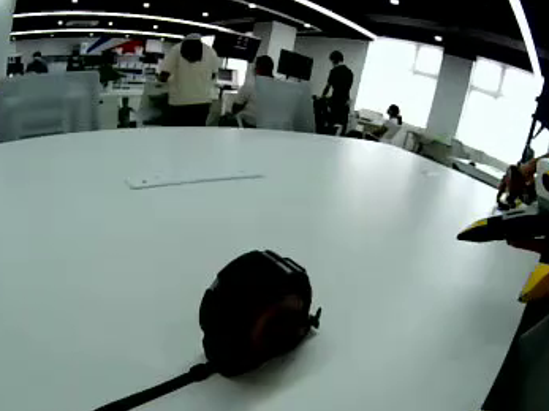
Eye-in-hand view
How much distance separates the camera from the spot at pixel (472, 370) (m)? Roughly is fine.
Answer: I'd say 0.25 m.
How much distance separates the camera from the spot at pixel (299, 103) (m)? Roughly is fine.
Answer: I'd say 2.08 m.
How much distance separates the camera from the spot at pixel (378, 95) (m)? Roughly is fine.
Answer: I'd say 6.17 m.
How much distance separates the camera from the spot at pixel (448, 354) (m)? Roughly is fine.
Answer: I'd say 0.27 m.
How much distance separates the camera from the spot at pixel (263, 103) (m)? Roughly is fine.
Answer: I'd say 1.92 m.
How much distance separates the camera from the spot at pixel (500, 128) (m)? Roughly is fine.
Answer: I'd say 4.42 m.
